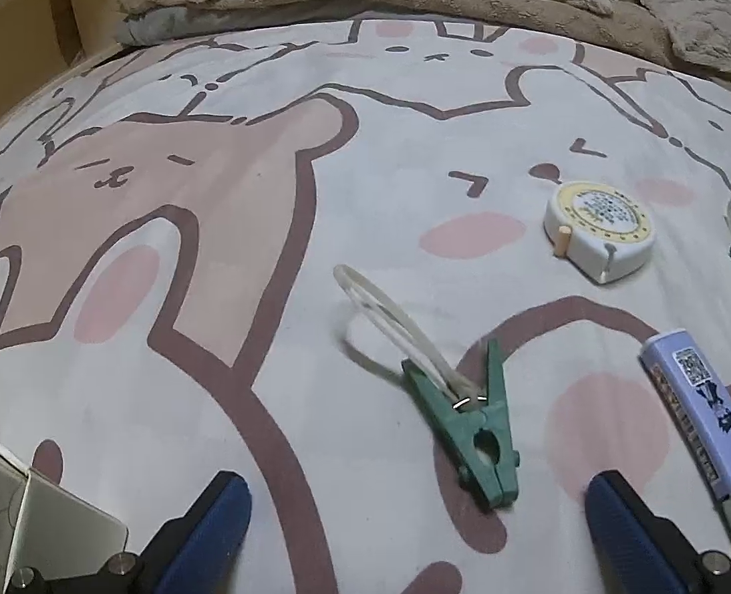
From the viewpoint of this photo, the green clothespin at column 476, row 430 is 0.104 m away.
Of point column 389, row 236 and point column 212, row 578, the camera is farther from point column 389, row 236.
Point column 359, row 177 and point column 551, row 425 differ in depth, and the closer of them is point column 551, row 425.
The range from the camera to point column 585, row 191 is 0.168 m.
